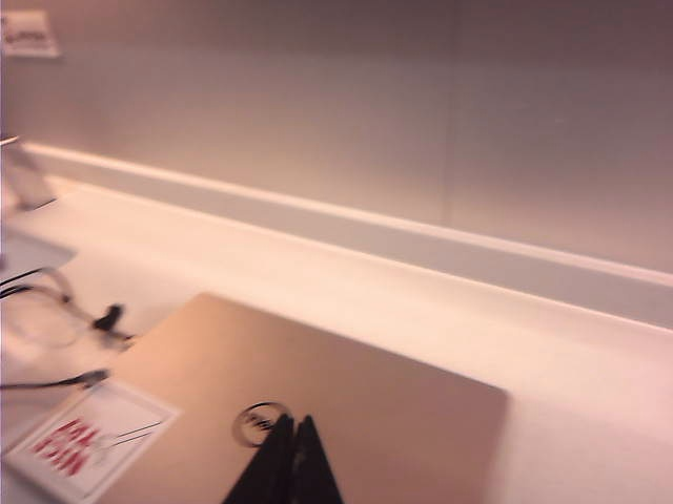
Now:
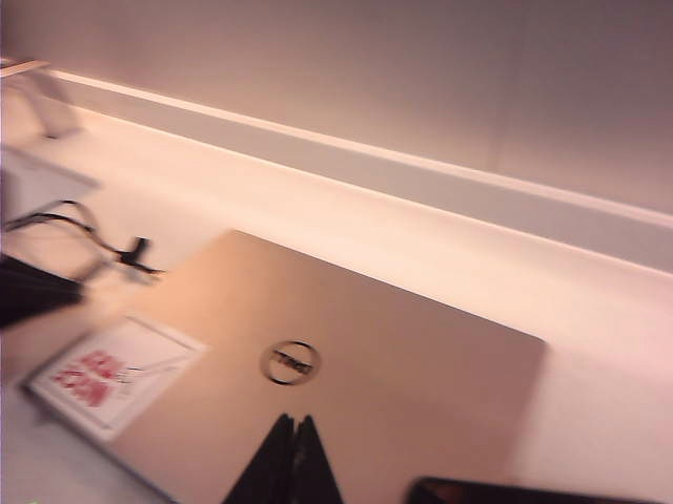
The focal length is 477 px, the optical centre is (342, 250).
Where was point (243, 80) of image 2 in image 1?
[215, 149]
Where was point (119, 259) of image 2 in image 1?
[94, 326]
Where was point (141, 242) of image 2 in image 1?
[114, 308]
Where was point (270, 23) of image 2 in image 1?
[239, 99]
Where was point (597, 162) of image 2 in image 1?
[541, 217]
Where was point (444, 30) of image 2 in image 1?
[396, 105]
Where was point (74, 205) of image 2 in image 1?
[48, 274]
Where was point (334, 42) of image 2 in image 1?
[299, 116]
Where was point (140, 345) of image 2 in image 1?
[115, 413]
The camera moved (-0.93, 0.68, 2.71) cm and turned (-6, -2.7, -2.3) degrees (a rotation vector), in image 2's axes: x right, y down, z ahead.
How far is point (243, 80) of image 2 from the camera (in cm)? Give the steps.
Same point in image 1: (215, 149)
Lens distortion: small
Without the rotation = (215, 149) rotated by (6, 2.7, 2.3) degrees = (241, 92)
Shift in y = 92 - 80 = 12 px
Pixels from centre = 92 - 250 = -158 px
Depth = (focal length · move down - pixels from centre · move ahead) / shift = (477 · 0.68 - (-158) · 2.71) / 12 = (324.36 - (-428.18)) / 12 = 752.54 / 12 = 62.7 cm
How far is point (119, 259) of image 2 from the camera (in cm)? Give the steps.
Same point in image 1: (94, 326)
Lens distortion: small
Without the rotation = (94, 326) rotated by (6, 2.7, 2.3) degrees = (122, 265)
Shift in y = 265 - 259 = 6 px, too small to triangulate
Estimated depth ≈ 48.4 cm
